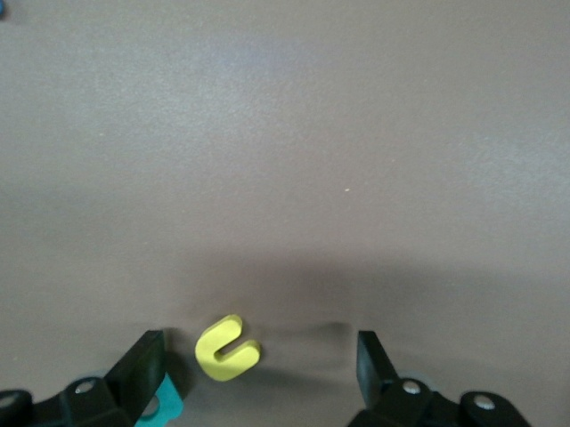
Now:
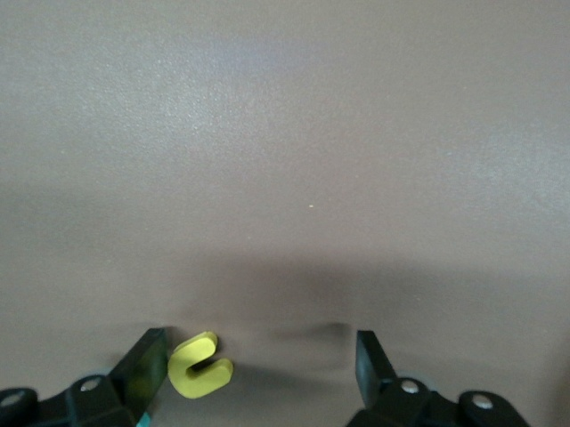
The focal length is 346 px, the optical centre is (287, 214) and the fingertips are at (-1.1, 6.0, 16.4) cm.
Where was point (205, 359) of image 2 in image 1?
[232, 342]
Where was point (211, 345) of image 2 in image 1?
[237, 327]
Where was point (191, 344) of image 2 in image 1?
[216, 328]
